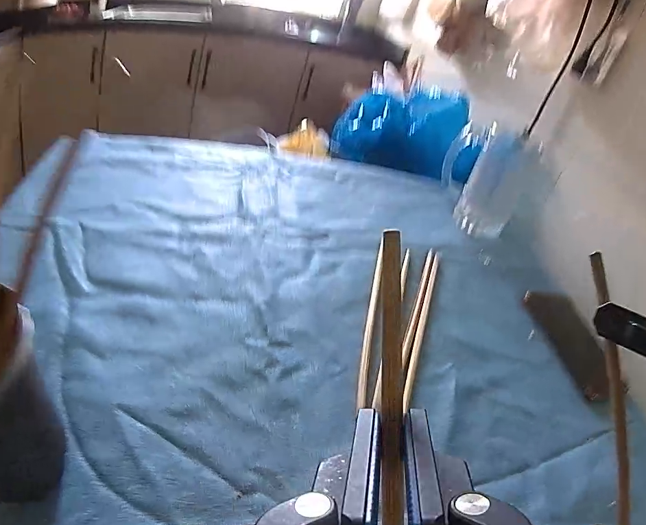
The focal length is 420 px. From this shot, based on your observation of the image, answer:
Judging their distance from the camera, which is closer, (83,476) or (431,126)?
(83,476)

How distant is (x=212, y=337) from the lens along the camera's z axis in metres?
0.32

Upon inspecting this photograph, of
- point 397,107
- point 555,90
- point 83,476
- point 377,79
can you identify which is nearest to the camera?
point 83,476

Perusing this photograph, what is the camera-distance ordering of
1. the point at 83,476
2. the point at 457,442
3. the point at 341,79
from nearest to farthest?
the point at 83,476
the point at 457,442
the point at 341,79

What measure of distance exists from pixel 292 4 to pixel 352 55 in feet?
2.09

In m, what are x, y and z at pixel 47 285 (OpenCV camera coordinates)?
(-0.241, 0.012, 0.309)

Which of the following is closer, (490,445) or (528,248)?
(490,445)

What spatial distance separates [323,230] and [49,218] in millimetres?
308

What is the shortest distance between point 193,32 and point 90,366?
4.378 ft

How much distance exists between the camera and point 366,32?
1.71 meters

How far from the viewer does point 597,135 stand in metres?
0.58

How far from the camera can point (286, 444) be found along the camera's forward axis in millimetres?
258

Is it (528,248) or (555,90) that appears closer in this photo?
(528,248)

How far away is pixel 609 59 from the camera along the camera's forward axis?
21.26 inches

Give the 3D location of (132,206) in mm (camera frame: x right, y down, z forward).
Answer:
(-211, -65, 428)

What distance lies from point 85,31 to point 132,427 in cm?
147.8

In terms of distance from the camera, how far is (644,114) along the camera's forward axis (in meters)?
0.48

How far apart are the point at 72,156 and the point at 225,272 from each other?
1.036 ft

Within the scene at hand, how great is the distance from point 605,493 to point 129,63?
64.49 inches

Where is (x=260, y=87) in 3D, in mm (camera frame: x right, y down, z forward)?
(-237, -624, 1409)

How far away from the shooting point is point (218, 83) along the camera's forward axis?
4.498ft

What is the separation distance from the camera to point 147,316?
0.32 m

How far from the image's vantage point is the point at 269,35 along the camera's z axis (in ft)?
4.27
